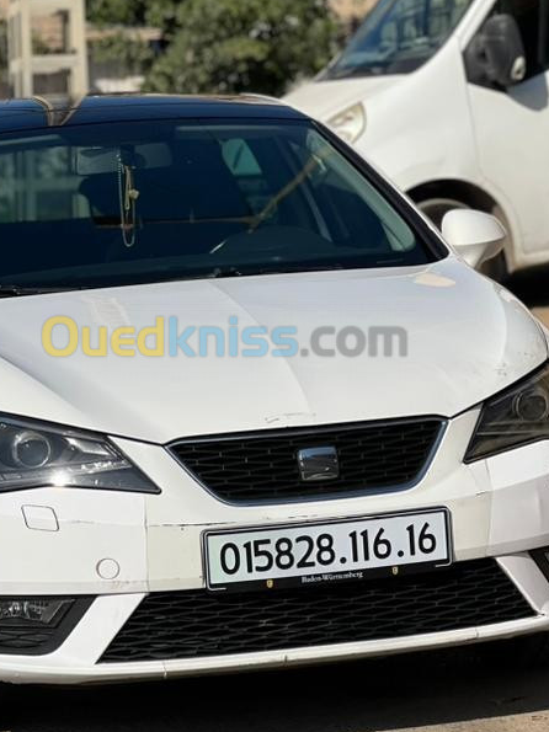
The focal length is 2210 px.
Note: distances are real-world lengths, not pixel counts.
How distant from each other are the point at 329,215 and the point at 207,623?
1755 millimetres

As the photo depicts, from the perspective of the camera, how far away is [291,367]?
5.19m

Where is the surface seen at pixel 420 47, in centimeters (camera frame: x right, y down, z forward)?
(90, -197, 1368)

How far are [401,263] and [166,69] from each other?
87.1ft

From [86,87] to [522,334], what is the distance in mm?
21168

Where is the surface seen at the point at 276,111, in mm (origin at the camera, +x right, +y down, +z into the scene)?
(6, -800, 6929)

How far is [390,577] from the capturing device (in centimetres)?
506

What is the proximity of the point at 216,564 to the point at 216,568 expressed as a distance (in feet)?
0.04

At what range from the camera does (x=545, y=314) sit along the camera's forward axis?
14007mm

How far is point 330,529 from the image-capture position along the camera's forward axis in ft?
16.4

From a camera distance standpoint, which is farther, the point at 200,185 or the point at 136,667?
the point at 200,185

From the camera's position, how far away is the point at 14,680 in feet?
16.8

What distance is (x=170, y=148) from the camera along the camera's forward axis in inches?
257

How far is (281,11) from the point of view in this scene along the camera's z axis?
107 ft

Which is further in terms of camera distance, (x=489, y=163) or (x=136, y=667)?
(x=489, y=163)

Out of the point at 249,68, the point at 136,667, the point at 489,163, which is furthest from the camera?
the point at 249,68

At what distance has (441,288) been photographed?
5814 mm

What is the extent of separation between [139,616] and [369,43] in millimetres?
9694

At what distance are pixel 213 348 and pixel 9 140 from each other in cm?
159

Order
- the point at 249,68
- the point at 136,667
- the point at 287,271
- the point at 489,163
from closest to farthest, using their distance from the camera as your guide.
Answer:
the point at 136,667 < the point at 287,271 < the point at 489,163 < the point at 249,68

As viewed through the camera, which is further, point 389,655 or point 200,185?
point 200,185

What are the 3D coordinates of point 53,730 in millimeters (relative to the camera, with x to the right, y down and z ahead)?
(-555, 916, 5552)

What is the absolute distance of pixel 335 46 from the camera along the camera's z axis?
34217 millimetres
